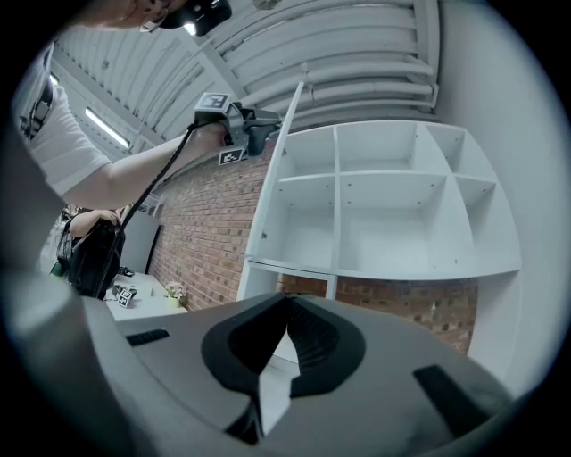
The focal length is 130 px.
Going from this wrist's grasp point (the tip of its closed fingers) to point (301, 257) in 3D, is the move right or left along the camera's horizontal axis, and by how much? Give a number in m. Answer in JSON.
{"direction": "right", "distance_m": 0.076}

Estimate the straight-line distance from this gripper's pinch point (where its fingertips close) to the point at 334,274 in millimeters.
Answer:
262

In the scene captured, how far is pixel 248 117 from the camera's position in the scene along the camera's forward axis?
234mm

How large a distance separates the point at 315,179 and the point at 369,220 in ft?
1.05

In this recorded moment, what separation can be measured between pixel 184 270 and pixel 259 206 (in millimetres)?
1122

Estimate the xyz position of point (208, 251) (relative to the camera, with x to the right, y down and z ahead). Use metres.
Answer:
(-0.630, 0.202, 0.992)

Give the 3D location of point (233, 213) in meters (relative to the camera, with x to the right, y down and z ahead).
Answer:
(-0.420, -0.100, 1.024)

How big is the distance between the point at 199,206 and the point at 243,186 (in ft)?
2.01

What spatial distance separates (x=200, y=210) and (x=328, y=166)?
4.184 feet

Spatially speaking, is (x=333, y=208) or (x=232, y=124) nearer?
(x=232, y=124)

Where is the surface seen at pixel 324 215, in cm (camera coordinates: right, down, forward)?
(18.5, -5.2, 63.8)

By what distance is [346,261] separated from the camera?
1.774 feet

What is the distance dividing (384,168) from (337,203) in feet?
1.64

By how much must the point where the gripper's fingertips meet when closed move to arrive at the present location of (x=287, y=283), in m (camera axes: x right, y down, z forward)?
(0.015, 0.243, 0.559)

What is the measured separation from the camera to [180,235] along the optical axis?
127.2 centimetres

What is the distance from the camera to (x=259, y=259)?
1.399ft

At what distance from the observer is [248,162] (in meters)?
1.22

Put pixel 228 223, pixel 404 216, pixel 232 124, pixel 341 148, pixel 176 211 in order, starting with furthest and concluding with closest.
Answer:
pixel 176 211, pixel 228 223, pixel 341 148, pixel 404 216, pixel 232 124

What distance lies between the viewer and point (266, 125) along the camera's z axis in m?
0.27

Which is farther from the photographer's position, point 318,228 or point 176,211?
point 176,211

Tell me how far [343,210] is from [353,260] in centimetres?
23.8

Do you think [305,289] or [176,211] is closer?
[305,289]

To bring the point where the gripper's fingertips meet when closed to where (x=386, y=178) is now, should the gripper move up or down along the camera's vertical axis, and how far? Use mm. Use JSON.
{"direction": "up", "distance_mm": 213}

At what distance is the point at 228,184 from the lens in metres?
1.21

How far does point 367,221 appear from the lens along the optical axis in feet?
1.84

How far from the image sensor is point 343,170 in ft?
2.31

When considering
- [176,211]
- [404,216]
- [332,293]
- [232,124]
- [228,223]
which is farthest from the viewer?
[176,211]
